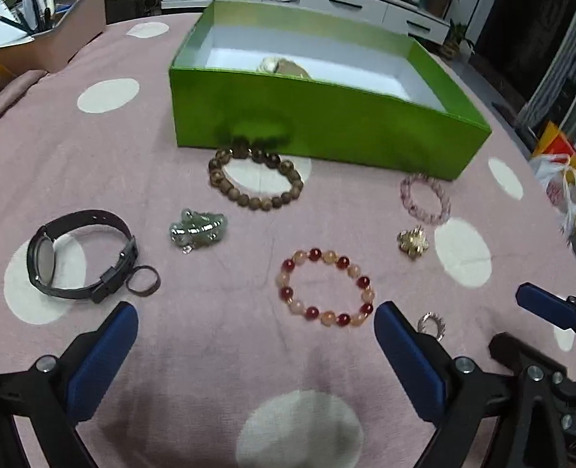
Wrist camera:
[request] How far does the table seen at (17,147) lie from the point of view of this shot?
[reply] Somewhere near 18.2 centimetres.
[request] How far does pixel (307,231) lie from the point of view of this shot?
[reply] Somewhere near 20.1 centimetres.
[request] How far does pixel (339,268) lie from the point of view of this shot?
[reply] Somewhere near 19.1 centimetres.
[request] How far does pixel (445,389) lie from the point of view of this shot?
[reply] Somewhere near 6.4 centimetres.
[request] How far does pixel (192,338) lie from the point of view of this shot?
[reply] Somewhere near 14.9 centimetres.
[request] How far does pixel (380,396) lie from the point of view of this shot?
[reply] Somewhere near 15.1 centimetres.
